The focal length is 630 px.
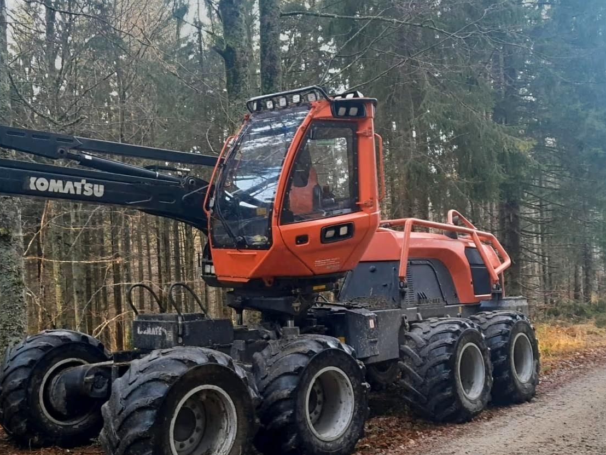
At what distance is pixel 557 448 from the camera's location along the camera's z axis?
6.09 meters

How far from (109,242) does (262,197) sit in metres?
12.2

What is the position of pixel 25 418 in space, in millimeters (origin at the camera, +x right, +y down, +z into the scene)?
(-2674, 1843, 5890)

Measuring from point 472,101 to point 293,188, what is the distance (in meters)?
10.5

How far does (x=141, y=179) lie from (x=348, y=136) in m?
2.17

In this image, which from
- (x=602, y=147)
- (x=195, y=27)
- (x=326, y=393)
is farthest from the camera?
(x=602, y=147)

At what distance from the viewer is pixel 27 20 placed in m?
11.4

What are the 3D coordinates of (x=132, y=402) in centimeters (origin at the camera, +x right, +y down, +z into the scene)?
(-121, 125, 439)

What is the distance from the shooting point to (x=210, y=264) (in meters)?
6.71

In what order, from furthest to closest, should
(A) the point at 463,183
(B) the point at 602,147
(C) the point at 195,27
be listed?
(B) the point at 602,147 > (A) the point at 463,183 > (C) the point at 195,27

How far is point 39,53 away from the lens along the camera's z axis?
1123 cm

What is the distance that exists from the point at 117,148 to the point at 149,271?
13.8 metres

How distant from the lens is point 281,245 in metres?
5.87

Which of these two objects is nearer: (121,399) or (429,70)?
(121,399)

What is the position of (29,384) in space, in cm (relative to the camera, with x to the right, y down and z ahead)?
(-264, 151, 590)

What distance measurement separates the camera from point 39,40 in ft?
36.9

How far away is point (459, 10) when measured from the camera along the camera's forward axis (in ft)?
45.9

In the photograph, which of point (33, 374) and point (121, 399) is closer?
point (121, 399)

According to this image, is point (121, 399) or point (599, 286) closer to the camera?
point (121, 399)

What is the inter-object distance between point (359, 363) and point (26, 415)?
3.24 metres

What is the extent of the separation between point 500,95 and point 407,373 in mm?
13631

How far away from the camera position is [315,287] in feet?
21.5

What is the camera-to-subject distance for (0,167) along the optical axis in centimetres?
514
